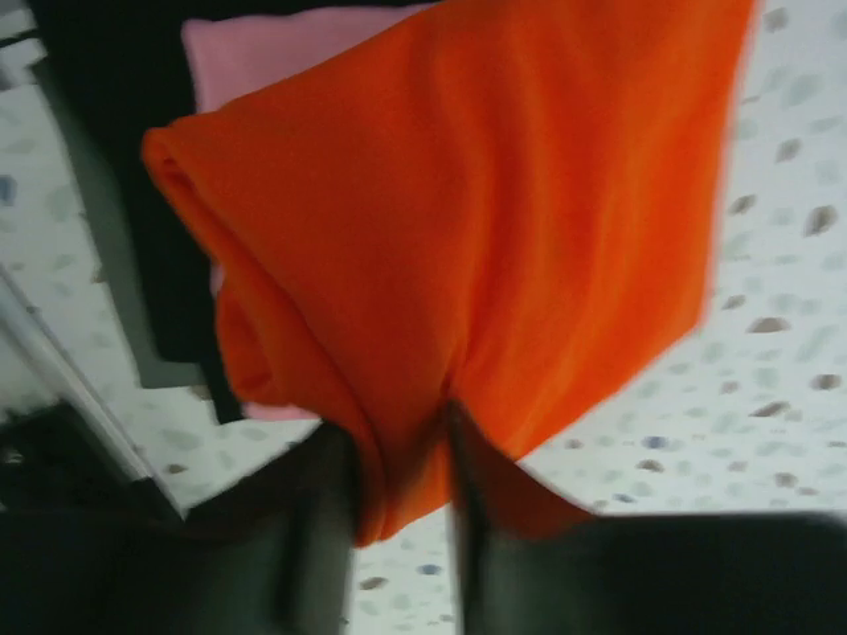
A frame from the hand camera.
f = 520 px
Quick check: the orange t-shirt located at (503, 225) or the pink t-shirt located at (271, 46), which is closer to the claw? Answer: The orange t-shirt
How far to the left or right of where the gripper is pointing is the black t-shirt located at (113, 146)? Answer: Left: 133 millimetres
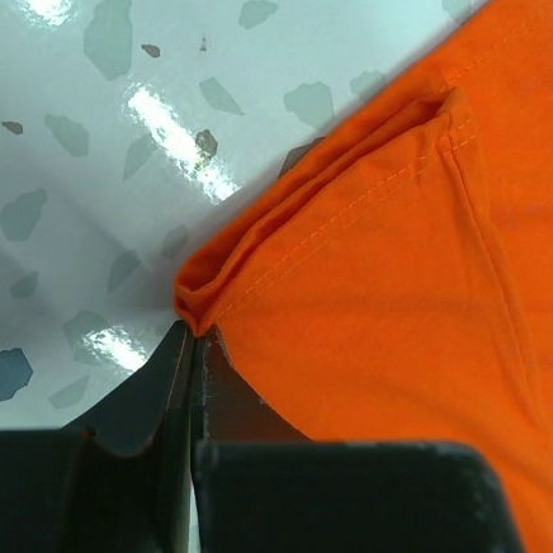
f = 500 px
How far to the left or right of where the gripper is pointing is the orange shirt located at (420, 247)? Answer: Right: 78 millimetres
